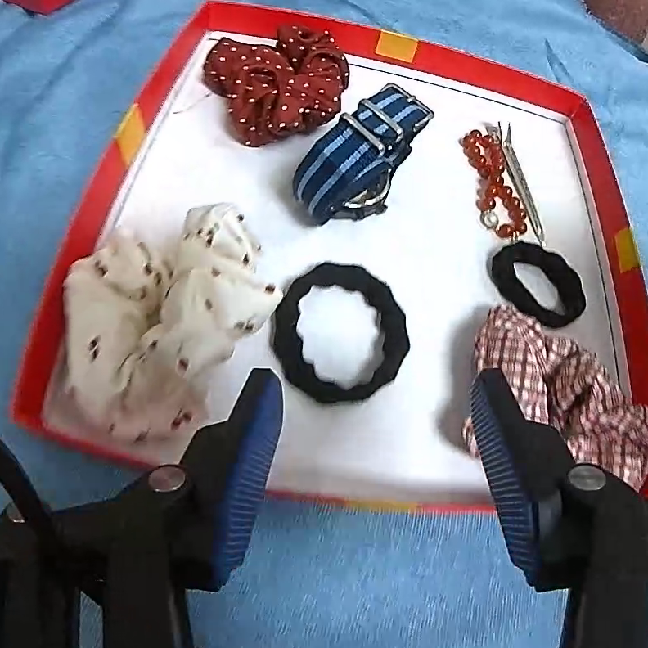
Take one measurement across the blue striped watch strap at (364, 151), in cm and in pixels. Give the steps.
True size ≈ 6.7 cm
Endpoints: (318, 223), (404, 90)
Size in pixels = sqrt((404 - 318)^2 + (223 - 90)^2) = 158 px
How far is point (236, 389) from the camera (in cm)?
17.8
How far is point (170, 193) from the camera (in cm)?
21.8
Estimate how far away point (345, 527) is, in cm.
16.2
